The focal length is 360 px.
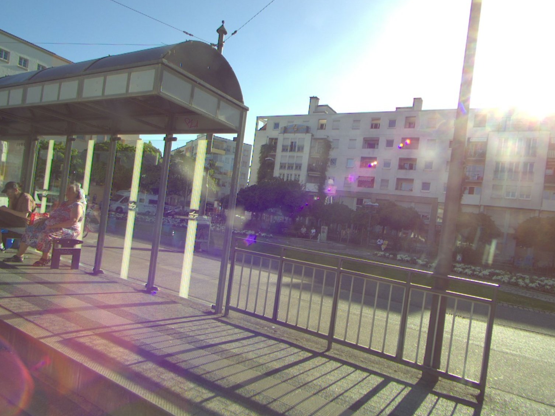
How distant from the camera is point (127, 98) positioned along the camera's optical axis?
371 centimetres

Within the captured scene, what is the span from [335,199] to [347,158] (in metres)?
6.24

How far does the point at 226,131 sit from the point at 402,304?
6216mm

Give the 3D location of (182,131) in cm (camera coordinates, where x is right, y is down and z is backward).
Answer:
(-134, -104, -523)

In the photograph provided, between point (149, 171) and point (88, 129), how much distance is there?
42.5 meters

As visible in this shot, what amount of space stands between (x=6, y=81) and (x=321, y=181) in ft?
173

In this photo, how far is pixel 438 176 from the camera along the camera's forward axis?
48785 mm

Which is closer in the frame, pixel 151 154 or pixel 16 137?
pixel 16 137

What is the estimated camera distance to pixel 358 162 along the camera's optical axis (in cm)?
5477

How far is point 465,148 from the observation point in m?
3.33

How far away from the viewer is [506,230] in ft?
146

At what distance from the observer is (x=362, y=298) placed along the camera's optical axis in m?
8.41

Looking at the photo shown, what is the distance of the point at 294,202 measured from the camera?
35.0 metres

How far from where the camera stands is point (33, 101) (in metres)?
4.71

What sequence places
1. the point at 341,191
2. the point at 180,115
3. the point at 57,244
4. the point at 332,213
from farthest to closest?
the point at 341,191
the point at 332,213
the point at 57,244
the point at 180,115

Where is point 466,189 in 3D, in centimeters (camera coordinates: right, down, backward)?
(2731, -250, -5254)

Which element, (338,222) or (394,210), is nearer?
(394,210)

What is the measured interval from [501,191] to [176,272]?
1849 inches

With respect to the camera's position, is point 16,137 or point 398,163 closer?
point 16,137

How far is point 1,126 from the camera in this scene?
6860 mm

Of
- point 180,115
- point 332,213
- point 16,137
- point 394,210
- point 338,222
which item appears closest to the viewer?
point 180,115

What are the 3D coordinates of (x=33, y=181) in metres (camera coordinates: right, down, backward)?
(-4.93, -0.50, -7.41)

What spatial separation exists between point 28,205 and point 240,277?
439cm
